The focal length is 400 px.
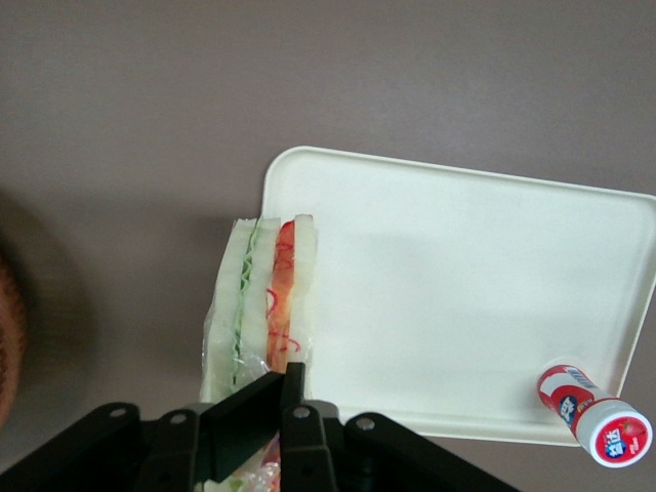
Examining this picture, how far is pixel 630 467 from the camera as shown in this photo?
1.457 feet

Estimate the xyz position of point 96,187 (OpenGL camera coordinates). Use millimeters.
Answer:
(-209, 58, -353)

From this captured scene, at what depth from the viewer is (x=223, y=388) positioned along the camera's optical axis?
16.2 cm

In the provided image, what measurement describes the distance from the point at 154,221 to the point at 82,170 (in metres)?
0.074

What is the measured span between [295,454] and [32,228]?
38.0 centimetres

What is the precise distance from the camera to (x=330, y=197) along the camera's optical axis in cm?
36.4

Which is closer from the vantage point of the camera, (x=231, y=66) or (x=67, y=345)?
(x=231, y=66)

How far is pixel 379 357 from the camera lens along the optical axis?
0.400 m

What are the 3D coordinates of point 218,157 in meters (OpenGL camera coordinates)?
(-0.100, 0.084, -0.354)

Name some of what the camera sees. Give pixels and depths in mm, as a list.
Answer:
- sandwich [260, 297]: 176 mm
- cream-beige tray [461, 276]: 386 mm

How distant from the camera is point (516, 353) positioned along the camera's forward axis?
16.01 inches

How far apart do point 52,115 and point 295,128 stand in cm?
20.8

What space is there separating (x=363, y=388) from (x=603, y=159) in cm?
32.0

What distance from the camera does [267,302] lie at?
174 millimetres

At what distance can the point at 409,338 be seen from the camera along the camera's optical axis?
15.64 inches

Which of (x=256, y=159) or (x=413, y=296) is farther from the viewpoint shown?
(x=413, y=296)

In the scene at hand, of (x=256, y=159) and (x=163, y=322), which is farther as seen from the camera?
(x=163, y=322)

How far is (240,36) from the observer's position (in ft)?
1.094
